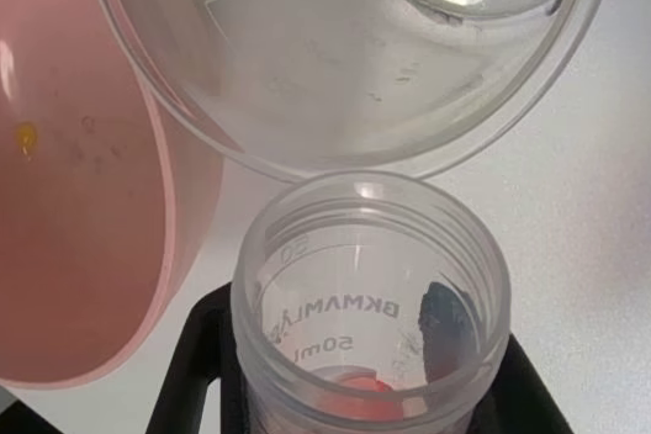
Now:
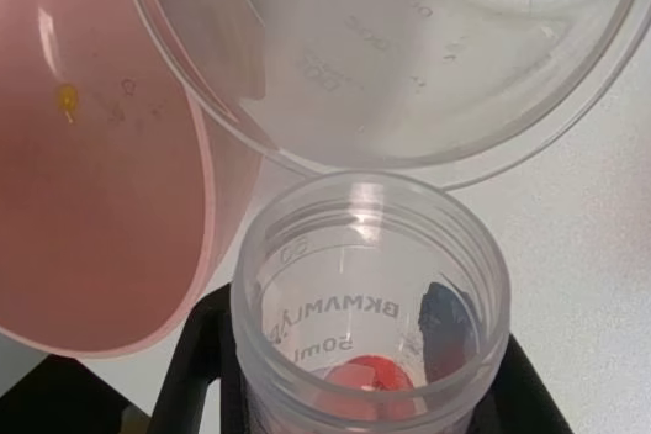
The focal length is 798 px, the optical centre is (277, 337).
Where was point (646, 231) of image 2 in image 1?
[593, 259]
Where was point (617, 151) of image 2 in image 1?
[562, 181]
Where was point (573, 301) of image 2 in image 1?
[525, 330]
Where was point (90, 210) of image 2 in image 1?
[47, 245]
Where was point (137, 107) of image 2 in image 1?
[96, 144]
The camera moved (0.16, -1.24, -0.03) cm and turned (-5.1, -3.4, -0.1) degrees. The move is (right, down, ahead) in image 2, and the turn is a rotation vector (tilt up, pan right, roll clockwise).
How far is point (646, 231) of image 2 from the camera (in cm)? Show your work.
Match in image 1: (593, 259)
Lens distortion: small
With the camera's turn undone = (593, 259) rotated by (5.1, 3.4, 0.1) degrees = (654, 184)
Shift in y = 184 - 231 = -47 px
Pixels from centre = 184 - 337 = -153 px
Depth = (focal length * move down - pixels from centre * move ahead) / shift = (798 * (-1.24) - (-153) * (-0.03)) / (-47) = (-989.52 - 4.59) / (-47) = -994.11 / (-47) = 21.2 cm
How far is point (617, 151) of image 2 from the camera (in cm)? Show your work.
Match in image 1: (562, 181)
Lens distortion: small
With the camera's turn undone = (562, 181) rotated by (5.1, 3.4, 0.1) degrees = (624, 102)
Shift in y = 102 - 151 = -49 px
Pixels from centre = 102 - 337 = -235 px
Depth = (focal length * move down - pixels from centre * move ahead) / shift = (798 * (-1.24) - (-235) * (-0.03)) / (-49) = (-989.52 - 7.05) / (-49) = -996.57 / (-49) = 20.3 cm
